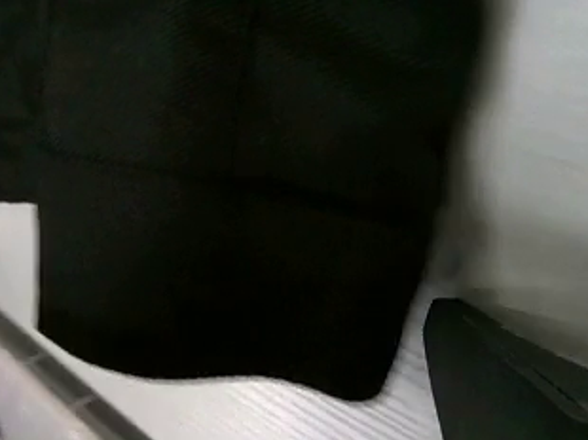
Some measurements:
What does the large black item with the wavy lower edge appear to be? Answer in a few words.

A piece of dark fabric

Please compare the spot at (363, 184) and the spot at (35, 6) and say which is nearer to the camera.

spot at (363, 184)

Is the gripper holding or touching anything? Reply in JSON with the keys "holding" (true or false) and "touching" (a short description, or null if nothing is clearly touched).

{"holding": false, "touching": null}

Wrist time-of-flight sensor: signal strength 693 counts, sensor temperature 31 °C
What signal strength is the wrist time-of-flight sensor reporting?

The wrist time-of-flight sensor reports a signal strength of 693 counts.

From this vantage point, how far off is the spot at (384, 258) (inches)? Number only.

5

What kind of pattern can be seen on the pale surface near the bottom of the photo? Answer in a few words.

Fine, light parallel lines

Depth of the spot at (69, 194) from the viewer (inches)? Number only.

6

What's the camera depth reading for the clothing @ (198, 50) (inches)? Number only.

5

